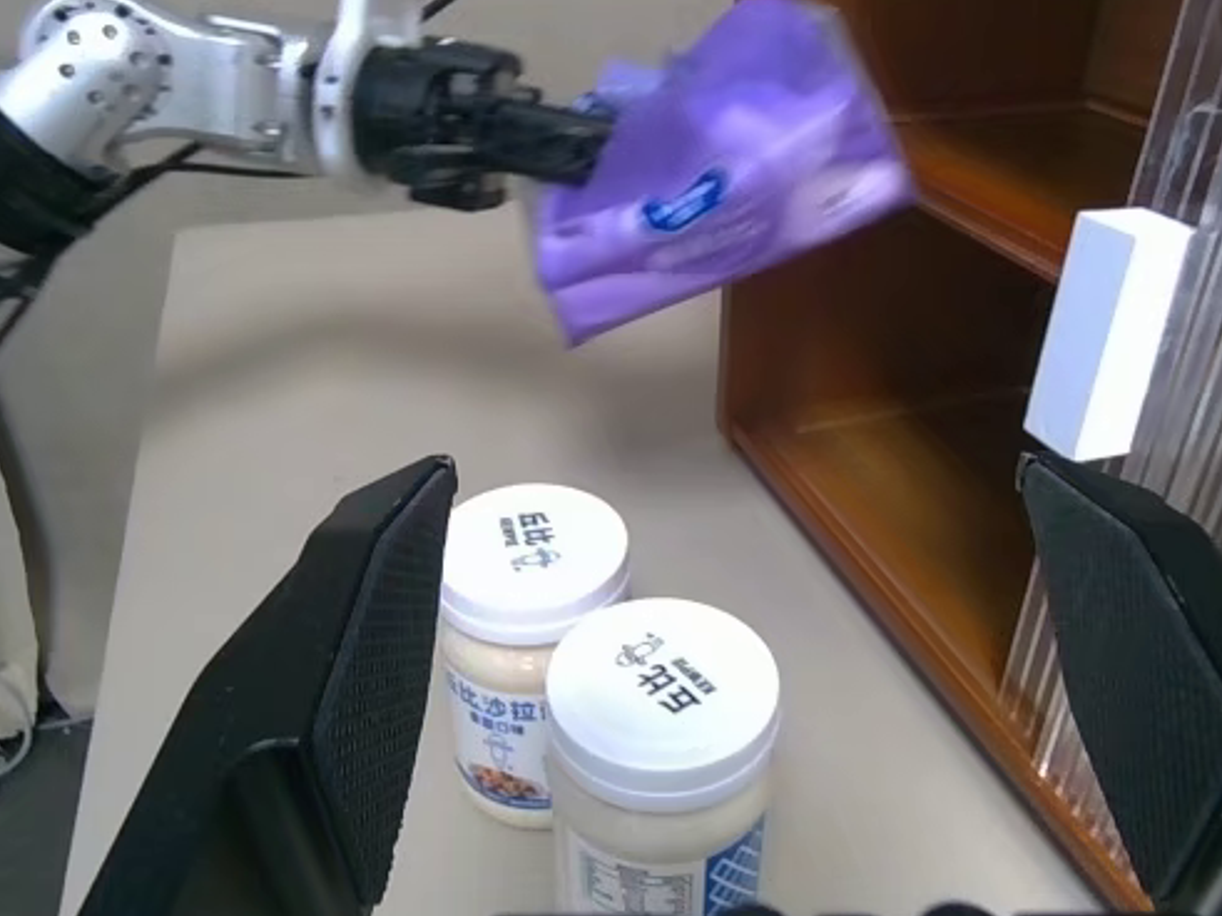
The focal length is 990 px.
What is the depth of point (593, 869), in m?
0.225
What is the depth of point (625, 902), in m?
0.226
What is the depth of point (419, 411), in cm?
50.1
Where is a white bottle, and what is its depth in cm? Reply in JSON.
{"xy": [536, 551], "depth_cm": 26.7}
